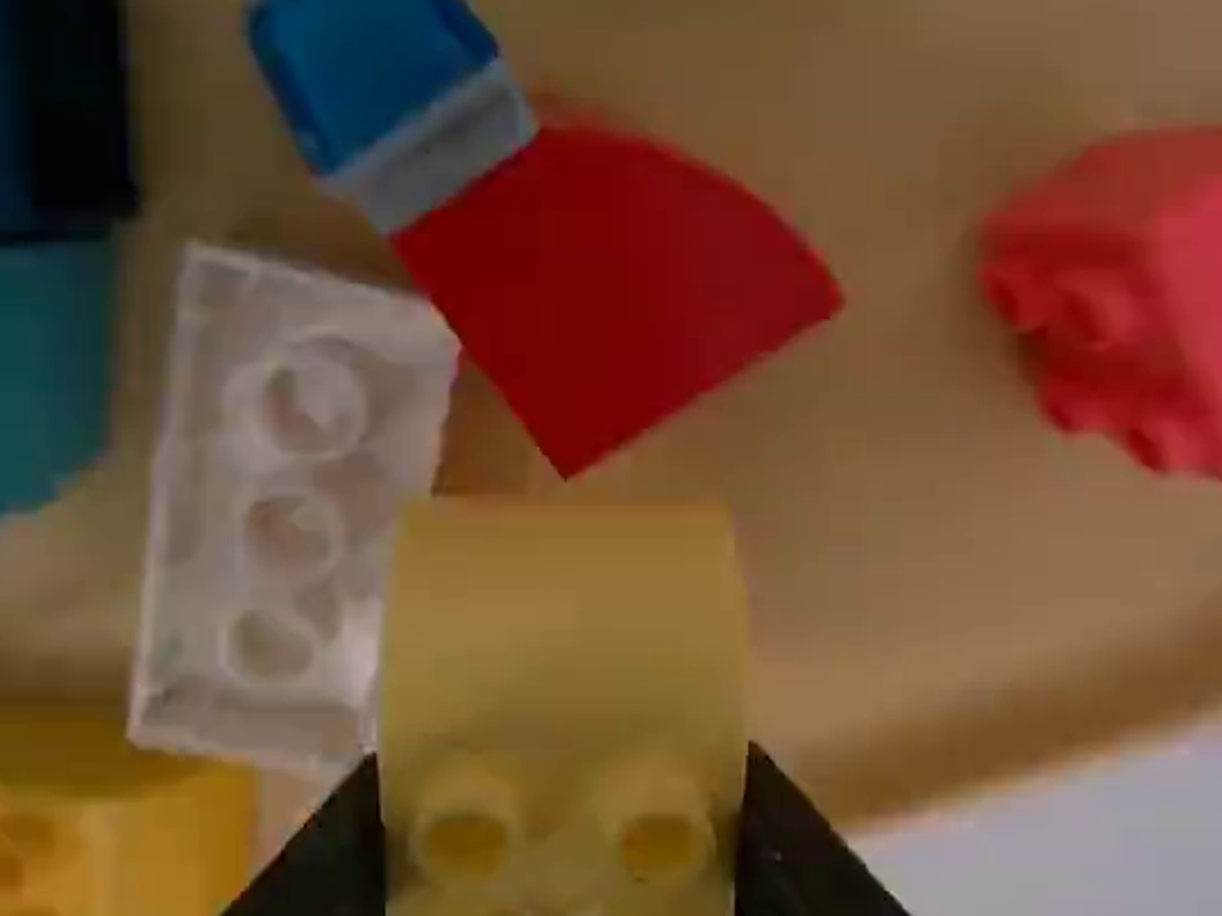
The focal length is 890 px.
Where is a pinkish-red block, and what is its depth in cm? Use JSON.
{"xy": [1152, 307], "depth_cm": 8.3}
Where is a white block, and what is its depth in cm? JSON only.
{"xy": [295, 499], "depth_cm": 9.9}
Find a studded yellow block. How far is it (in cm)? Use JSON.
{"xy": [30, 851], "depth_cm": 10.7}
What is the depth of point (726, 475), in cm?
11.4
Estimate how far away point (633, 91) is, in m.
0.100
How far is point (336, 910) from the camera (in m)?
0.063
